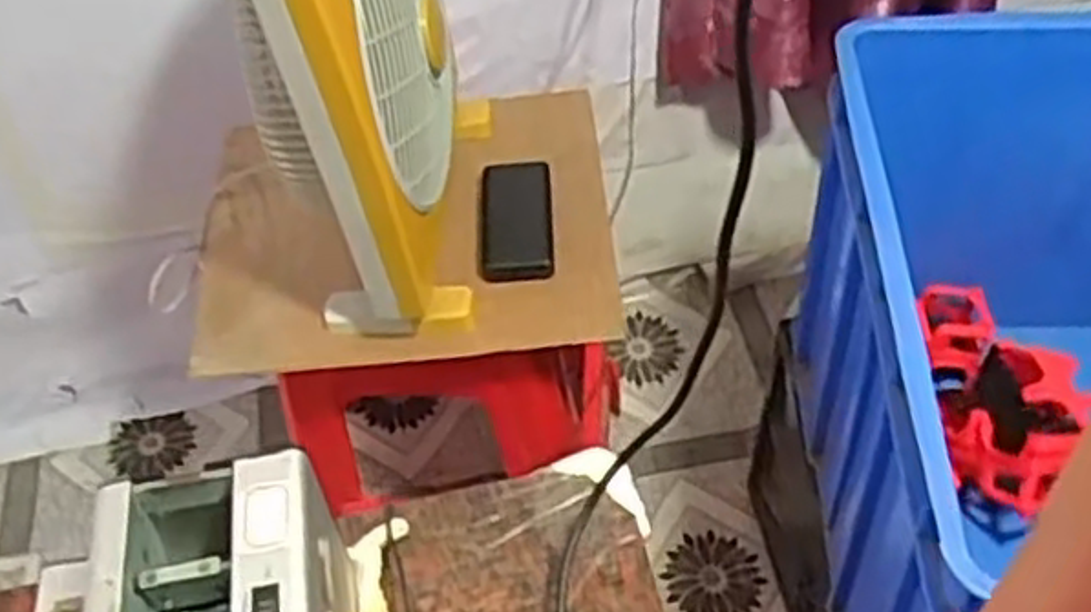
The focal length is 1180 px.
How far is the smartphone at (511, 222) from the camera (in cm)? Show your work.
Edge pixels: (513, 163), (516, 282)
Real size parallel to the image plane ≈ 12.5 cm
Apparent size = √((516 - 513)² + (282 - 163)²) = 119 px
Distance from the camera = focal length · real size / apparent size = 1180 · 12.5 / 119 = 123.9 cm
